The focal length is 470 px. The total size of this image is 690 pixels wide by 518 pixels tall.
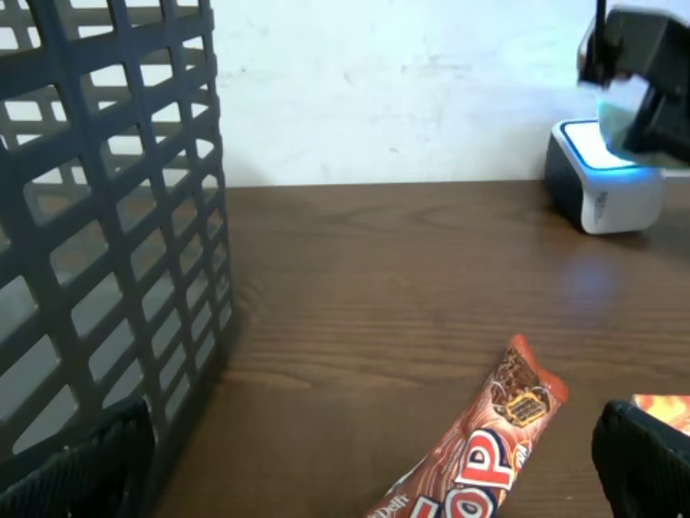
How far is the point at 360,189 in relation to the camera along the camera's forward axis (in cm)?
59.1

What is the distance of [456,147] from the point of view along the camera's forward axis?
1.889 feet

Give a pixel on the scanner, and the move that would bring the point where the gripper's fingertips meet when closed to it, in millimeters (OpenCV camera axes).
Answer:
[603,182], offset (246, -109, 343)

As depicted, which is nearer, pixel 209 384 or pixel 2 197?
pixel 2 197

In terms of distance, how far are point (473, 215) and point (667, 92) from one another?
234 millimetres

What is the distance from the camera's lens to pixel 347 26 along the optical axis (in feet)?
1.686

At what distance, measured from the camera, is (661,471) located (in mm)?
71

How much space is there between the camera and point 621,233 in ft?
1.529

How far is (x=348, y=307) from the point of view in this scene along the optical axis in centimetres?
39.1

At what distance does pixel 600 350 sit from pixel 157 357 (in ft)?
0.974

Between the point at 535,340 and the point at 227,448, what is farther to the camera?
the point at 535,340

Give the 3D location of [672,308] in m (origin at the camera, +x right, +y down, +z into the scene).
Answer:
(0.268, 0.041, 0.365)

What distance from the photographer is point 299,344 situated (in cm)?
35.7

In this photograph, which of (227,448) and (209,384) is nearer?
(227,448)

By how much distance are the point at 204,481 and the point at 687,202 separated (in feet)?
1.888

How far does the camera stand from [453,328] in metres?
0.361

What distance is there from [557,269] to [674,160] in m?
0.132

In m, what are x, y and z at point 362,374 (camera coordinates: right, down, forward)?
(0.013, 0.081, 0.327)
